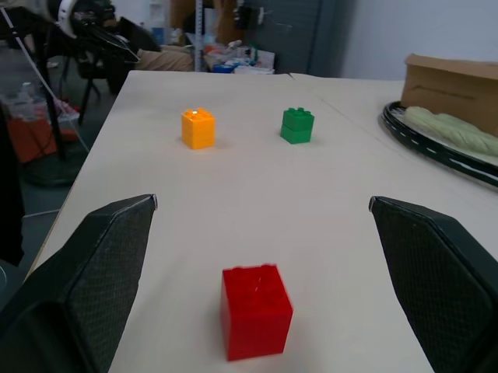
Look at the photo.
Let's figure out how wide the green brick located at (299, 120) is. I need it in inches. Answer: 1.5
